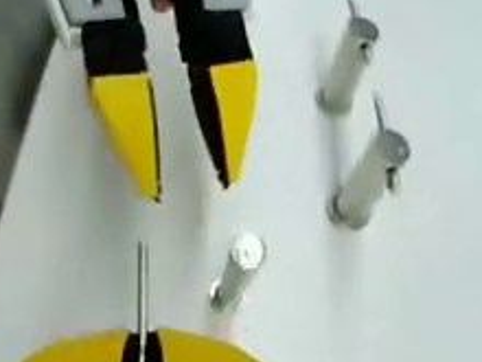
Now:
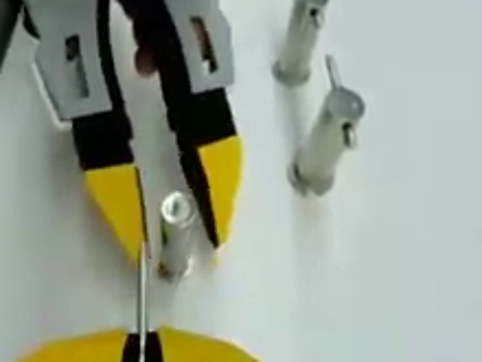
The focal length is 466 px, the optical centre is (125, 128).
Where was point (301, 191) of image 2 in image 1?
[339, 226]
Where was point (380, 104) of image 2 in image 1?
[419, 137]
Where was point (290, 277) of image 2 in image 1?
[321, 310]
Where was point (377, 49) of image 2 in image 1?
[420, 79]
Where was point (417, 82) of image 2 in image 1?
[456, 116]
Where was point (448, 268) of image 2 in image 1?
[473, 309]
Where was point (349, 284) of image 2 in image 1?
[377, 320]
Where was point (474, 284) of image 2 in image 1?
out of view
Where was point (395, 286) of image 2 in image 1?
[421, 324]
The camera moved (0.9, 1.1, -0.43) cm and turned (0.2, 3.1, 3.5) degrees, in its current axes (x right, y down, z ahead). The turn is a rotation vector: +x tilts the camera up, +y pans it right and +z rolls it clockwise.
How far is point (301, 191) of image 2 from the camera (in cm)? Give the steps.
Same point in image 1: (339, 226)
Lens distortion: too large to triangulate
Depth: about 23.5 cm
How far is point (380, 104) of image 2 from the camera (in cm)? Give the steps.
Same point in image 1: (419, 137)
Lens distortion: too large to triangulate
Depth: about 26.5 cm
